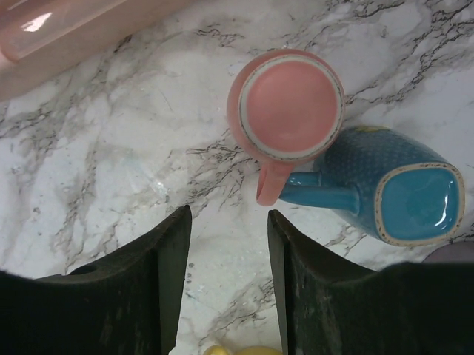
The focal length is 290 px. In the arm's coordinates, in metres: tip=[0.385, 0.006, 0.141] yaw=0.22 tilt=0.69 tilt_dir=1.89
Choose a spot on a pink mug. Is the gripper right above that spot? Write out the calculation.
Pink mug: at (285, 101)
Going straight down, the gripper lands at: (244, 176)
Offset right in the picture ≈ 0.030 m
Offset up in the picture ≈ 0.058 m
Picture right, in the arm's axes = (cos(yaw), sin(yaw)) = (cos(0.22), sin(0.22)) = (0.976, 0.218)
Picture up, in the arm's axes = (-sin(yaw), cos(yaw)) = (-0.218, 0.976)
Move = offset right × picture right + offset up × picture up = 0.030 × (0.976, 0.218) + 0.058 × (-0.218, 0.976) = (0.017, 0.063) m
New position = tip + move = (0.385, 0.006) + (0.017, 0.063) = (0.402, 0.069) m
Length of the move = √(0.017² + 0.063²) = 0.065 m
Lined up (within 0.02 m)? 0.065 ≥ 0.02, so no
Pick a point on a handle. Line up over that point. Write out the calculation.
Handle: at (274, 177)
Going straight down, the gripper lands at: (244, 176)
Offset right in the picture ≈ 0.025 m
Offset up in the picture ≈ 0.014 m
Picture right, in the arm's axes = (cos(yaw), sin(yaw)) = (cos(0.22), sin(0.22)) = (0.976, 0.218)
Picture up, in the arm's axes = (-sin(yaw), cos(yaw)) = (-0.218, 0.976)
Move = offset right × picture right + offset up × picture up = 0.025 × (0.976, 0.218) + 0.014 × (-0.218, 0.976) = (0.021, 0.019) m
New position = tip + move = (0.385, 0.006) + (0.021, 0.019) = (0.406, 0.025) m
Length of the move = √(0.021² + 0.019²) = 0.028 m
Lined up before the move (within 0.02 m)? 0.028 ≥ 0.02, so no
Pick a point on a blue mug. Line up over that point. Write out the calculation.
Blue mug: at (382, 180)
Going straight down, the gripper lands at: (244, 176)
Offset right in the picture ≈ 0.085 m
Offset up in the picture ≈ 0.014 m
Picture right, in the arm's axes = (cos(yaw), sin(yaw)) = (cos(0.22), sin(0.22)) = (0.976, 0.218)
Picture up, in the arm's axes = (-sin(yaw), cos(yaw)) = (-0.218, 0.976)
Move = offset right × picture right + offset up × picture up = 0.085 × (0.976, 0.218) + 0.014 × (-0.218, 0.976) = (0.080, 0.032) m
New position = tip + move = (0.385, 0.006) + (0.080, 0.032) = (0.465, 0.038) m
Length of the move = √(0.080² + 0.032²) = 0.086 m
Lined up before the move (within 0.02 m)? 0.086 ≥ 0.02, so no
